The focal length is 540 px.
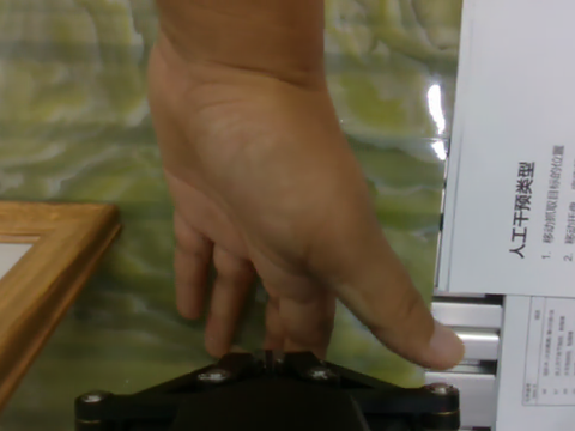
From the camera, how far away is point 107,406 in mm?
114

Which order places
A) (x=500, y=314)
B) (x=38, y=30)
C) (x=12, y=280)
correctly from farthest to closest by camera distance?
(x=500, y=314)
(x=38, y=30)
(x=12, y=280)

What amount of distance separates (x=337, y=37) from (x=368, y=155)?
60 millimetres

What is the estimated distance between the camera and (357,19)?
266mm

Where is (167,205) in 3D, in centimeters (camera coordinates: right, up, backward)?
(-6.3, 0.5, -28.2)

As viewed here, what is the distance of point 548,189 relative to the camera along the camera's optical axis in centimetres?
28.1

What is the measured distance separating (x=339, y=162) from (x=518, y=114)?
0.157 metres

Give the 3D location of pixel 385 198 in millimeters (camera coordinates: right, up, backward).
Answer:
(51, 9, -282)

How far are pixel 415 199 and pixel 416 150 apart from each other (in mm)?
25

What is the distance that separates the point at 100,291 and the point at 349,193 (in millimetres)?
184

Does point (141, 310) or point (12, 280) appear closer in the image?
point (12, 280)

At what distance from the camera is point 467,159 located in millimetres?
278

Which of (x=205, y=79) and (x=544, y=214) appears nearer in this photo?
(x=205, y=79)

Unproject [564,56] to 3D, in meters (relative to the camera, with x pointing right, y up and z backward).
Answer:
(0.136, 0.078, -0.269)

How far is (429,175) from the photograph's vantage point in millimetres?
280

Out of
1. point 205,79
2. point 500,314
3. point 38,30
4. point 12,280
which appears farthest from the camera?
point 500,314

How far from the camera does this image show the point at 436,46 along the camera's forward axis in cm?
26.9

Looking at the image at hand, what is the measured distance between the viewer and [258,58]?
0.499ft

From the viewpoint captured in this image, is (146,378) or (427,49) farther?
(146,378)

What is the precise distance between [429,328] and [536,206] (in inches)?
5.40

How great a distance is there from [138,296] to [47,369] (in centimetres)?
6.7

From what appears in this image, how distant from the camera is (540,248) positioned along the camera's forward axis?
0.286 metres

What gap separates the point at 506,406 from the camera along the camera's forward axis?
30.2 centimetres
